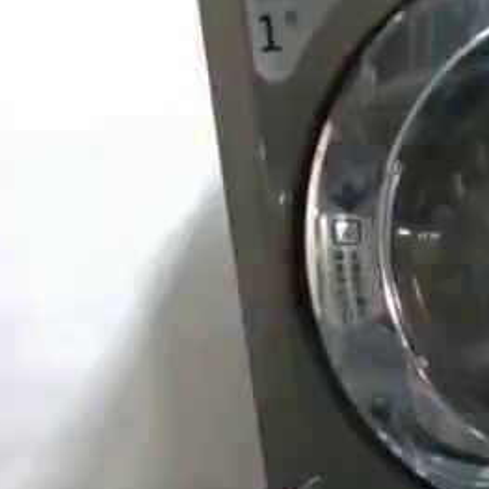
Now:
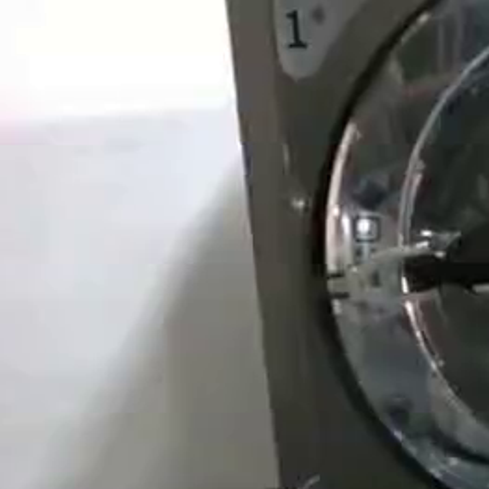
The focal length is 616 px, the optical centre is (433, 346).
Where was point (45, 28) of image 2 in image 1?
[15, 30]
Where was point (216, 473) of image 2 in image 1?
[206, 474]
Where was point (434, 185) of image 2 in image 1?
[411, 185]
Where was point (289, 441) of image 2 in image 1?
[275, 444]
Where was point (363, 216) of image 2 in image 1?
[342, 219]
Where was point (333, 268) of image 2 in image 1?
[314, 271]
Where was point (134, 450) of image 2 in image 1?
[123, 455]
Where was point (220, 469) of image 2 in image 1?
[210, 470]
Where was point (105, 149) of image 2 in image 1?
[81, 152]
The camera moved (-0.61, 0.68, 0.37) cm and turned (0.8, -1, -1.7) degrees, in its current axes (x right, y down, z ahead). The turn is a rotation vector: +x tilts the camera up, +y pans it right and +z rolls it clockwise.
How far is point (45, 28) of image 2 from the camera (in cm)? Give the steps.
In image 1: (15, 30)
Lens distortion: small
Without the rotation = (15, 30) rotated by (-0.8, 1, 1.7) degrees = (43, 32)
Parallax in y = 32 − 28 = 4 px, too small to triangulate
Depth by eye ≈ 113.5 cm
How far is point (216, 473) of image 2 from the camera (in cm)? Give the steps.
In image 1: (206, 474)
Lens distortion: small
Without the rotation = (206, 474) rotated by (-0.8, 1, 1.7) degrees = (214, 476)
Parallax in y = 476 − 473 = 3 px, too small to triangulate
Depth by eye ≈ 125.5 cm
